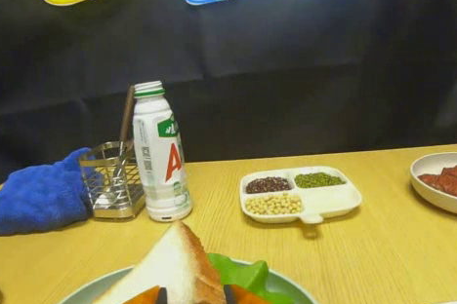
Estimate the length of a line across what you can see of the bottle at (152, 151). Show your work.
Actual size ≈ 6.3 cm
Endpoints: (135, 155), (181, 147)
Apparent size = √((181 - 135)² + (155 - 147)²) = 47 px
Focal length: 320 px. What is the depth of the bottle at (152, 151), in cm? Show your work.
Distance = focal length × actual size / apparent size = 320 × 6.3 / 47 = 42.9 cm
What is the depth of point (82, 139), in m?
0.77
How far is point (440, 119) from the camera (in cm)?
55.4
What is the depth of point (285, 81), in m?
0.60
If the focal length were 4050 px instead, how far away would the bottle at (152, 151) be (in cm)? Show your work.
Distance = focal length × actual size / apparent size = 4050 × 6.3 / 47 = 542.9 cm
